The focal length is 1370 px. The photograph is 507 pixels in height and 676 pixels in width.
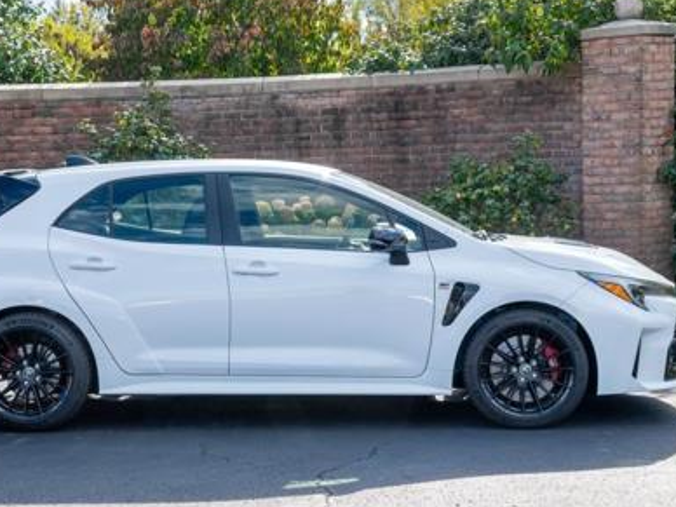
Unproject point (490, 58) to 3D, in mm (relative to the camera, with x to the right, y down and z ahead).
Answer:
(1516, -1942, 13817)

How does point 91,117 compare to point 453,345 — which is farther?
point 91,117

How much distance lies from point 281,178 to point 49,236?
1.50m

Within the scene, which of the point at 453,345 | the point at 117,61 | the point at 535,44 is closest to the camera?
the point at 453,345

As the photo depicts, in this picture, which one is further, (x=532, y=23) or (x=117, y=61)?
(x=117, y=61)

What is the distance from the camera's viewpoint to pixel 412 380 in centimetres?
840

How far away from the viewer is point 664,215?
12979 mm

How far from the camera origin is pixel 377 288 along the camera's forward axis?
8342mm

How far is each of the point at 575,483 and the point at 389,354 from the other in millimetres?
1645

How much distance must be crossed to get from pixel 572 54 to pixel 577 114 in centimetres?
59

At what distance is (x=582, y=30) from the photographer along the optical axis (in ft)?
42.9

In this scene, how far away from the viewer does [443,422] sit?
871 centimetres

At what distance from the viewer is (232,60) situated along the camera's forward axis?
19217 mm

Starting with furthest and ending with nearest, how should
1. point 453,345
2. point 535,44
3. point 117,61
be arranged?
point 117,61 → point 535,44 → point 453,345

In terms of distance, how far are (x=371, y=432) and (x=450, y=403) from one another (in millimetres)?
1075

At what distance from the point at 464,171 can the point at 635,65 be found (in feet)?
6.11

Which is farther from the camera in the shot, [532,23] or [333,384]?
[532,23]

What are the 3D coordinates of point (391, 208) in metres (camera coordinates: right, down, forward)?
(0.33, -0.28, 8.52)

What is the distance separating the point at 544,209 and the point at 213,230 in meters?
5.38

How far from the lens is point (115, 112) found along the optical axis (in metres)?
14.3

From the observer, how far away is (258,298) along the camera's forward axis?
8.38 m

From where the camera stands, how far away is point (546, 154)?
13795mm

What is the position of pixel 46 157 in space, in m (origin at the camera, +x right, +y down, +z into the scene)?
(-3.10, -1.02, 14.51)
